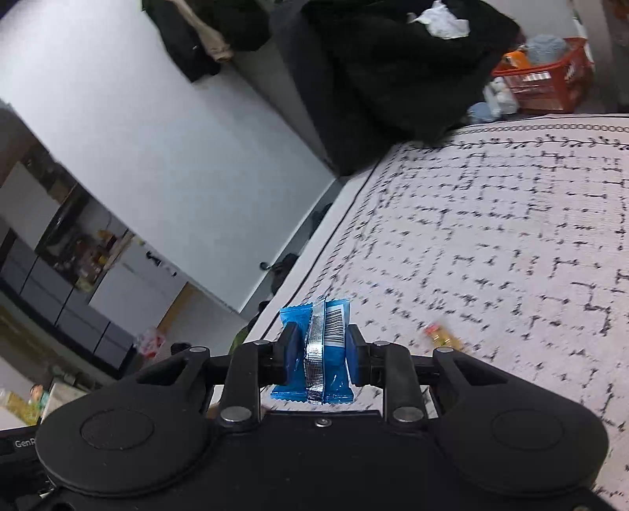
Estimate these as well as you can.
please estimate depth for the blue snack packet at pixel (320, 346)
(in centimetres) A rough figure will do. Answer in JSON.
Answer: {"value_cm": 12}
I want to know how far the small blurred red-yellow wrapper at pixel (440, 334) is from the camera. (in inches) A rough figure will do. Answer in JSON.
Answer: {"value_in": 9}
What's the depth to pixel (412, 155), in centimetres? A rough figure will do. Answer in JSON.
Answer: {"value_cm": 43}
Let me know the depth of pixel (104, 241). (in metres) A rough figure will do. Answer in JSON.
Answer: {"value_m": 2.11}
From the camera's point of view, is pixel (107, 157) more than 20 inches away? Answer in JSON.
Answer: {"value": true}
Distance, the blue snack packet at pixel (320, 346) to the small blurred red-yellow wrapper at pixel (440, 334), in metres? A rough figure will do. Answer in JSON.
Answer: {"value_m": 0.15}
